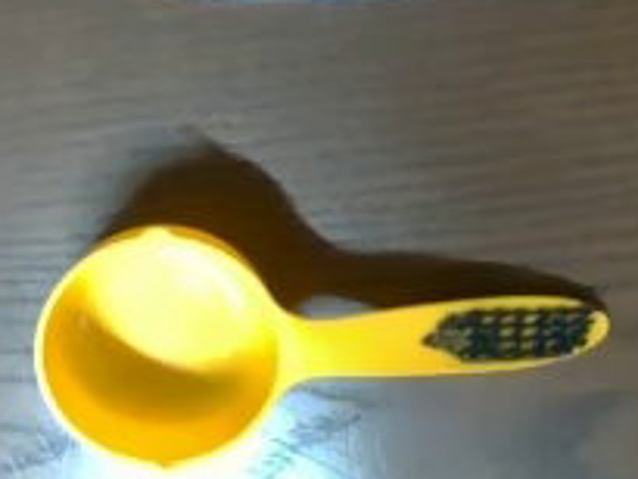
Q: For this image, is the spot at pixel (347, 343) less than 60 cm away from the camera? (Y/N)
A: Y
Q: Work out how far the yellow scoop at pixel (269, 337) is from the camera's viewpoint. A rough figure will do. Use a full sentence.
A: The distance between the lens and the yellow scoop at pixel (269, 337) is 28 cm.
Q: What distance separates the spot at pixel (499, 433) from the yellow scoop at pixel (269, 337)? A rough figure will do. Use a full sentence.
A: The direct distance between the spot at pixel (499, 433) and the yellow scoop at pixel (269, 337) works out to 8 cm.
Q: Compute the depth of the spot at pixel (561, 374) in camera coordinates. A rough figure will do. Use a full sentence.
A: The spot at pixel (561, 374) is at a depth of 30 cm.
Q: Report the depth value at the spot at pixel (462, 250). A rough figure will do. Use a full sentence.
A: Looking through the camera, the spot at pixel (462, 250) is about 29 cm away.
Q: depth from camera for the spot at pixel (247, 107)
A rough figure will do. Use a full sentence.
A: The distance from the camera to the spot at pixel (247, 107) is 28 cm.
